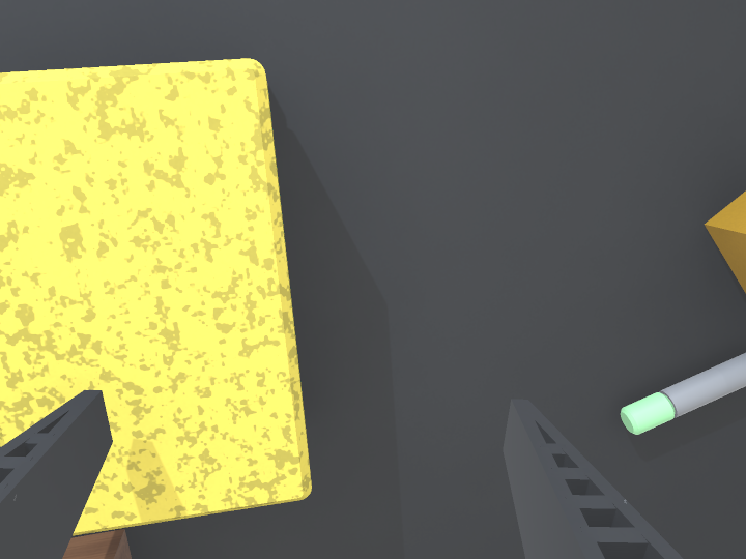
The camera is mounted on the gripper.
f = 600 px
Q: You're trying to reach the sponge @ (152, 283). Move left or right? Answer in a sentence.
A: To line up with the sponge @ (152, 283), the gripper must shift left.
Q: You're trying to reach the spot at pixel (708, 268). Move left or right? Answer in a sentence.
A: To line up with the spot at pixel (708, 268), the gripper must shift right.
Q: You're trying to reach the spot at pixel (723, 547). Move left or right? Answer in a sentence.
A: To line up with the spot at pixel (723, 547), the gripper must shift right.
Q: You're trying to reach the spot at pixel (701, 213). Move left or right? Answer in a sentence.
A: To line up with the spot at pixel (701, 213), the gripper must shift right.
